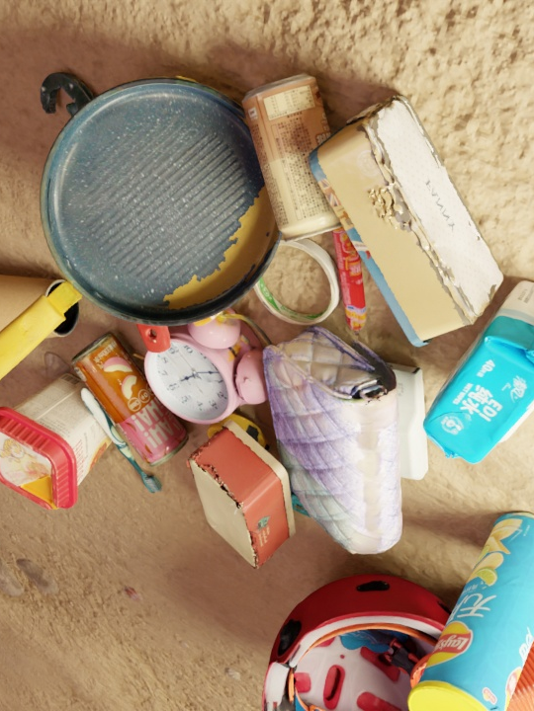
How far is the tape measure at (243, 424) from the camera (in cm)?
94.1
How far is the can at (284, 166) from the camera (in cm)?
69.3
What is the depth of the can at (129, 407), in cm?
98.8
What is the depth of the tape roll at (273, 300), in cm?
80.3
